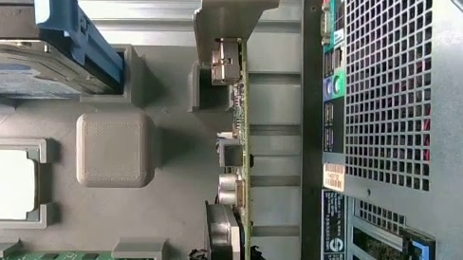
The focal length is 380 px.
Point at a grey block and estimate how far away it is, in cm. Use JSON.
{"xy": [116, 139], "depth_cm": 14.5}
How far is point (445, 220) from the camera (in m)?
0.141
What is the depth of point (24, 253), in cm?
27.6
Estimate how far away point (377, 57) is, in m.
0.198
